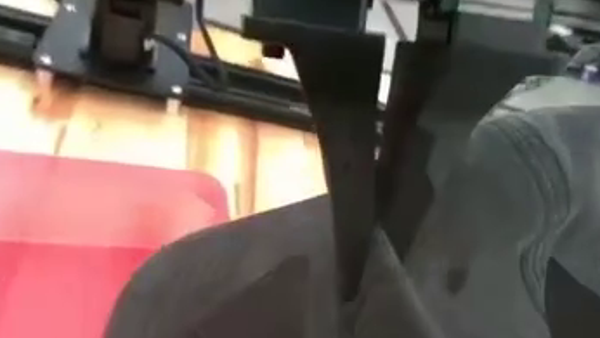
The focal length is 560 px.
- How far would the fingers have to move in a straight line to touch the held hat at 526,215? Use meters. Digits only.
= 0.062
